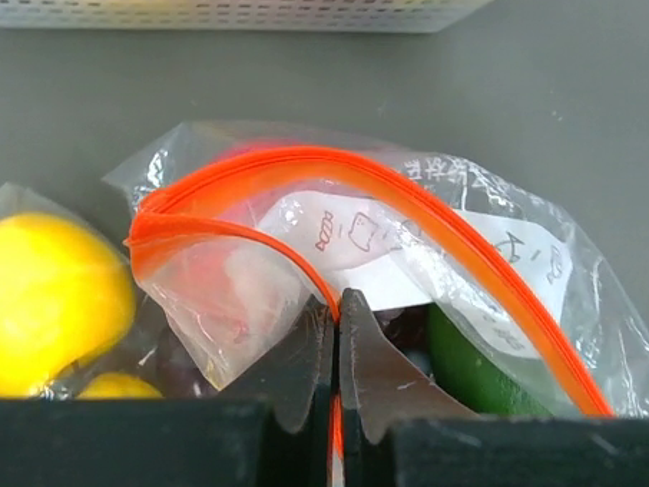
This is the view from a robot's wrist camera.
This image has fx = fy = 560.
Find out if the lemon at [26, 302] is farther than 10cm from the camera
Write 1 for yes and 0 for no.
1
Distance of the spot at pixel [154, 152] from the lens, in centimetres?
30.6cm
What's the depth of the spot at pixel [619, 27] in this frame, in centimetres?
38.5cm
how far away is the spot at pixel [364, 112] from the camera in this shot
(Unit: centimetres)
33.9cm
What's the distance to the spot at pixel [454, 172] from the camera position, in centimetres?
19.7cm
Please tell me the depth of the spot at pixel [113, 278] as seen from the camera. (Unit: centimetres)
24.3cm
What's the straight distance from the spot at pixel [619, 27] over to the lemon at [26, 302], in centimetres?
40.4cm
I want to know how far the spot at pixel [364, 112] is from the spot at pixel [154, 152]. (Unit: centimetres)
12.6cm
